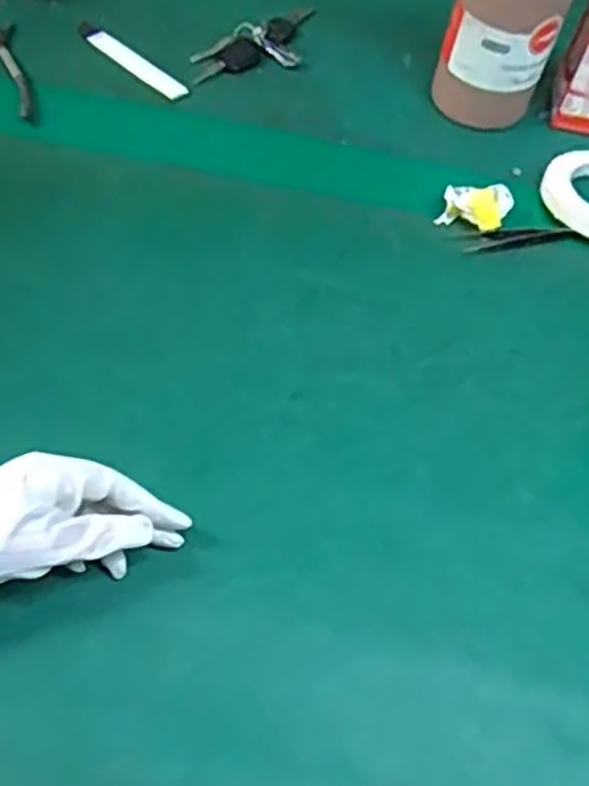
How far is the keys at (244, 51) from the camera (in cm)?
76.2
